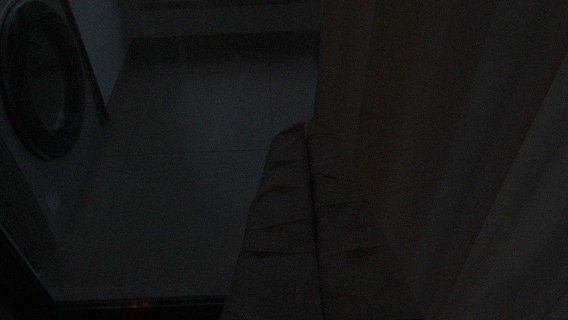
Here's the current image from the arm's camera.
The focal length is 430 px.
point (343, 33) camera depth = 17.0 in.
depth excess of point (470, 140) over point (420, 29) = 4.9 in.
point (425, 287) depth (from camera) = 31.6 in.
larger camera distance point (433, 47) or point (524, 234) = Point (524, 234).
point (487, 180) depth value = 23.3 in.
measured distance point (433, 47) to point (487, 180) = 9.0 in.
